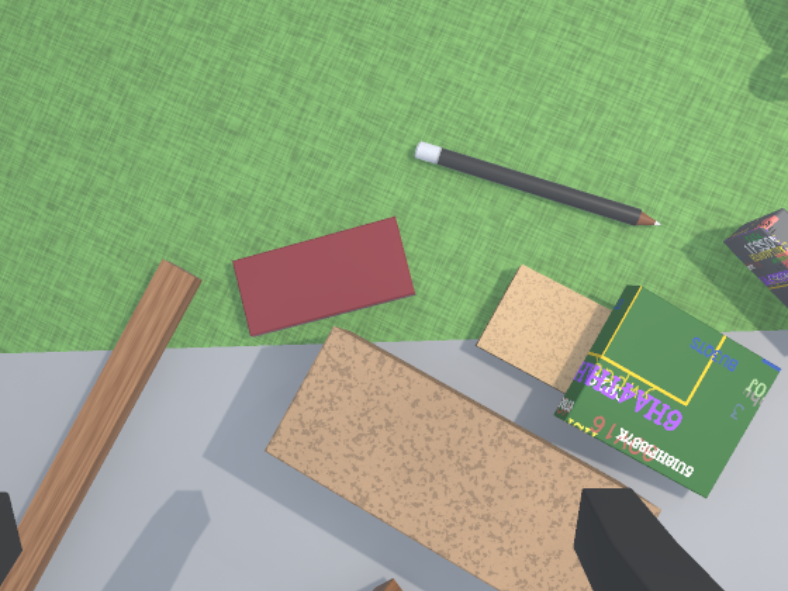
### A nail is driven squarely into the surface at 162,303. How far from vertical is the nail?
0 degrees

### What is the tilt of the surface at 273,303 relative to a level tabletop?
0 degrees

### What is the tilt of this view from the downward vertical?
6 degrees

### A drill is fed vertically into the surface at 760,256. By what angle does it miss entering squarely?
90 degrees

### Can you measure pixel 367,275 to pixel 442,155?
2.6 inches

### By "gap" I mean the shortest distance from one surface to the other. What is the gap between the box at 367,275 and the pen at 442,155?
1.2 inches

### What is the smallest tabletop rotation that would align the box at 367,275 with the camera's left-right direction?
14 degrees

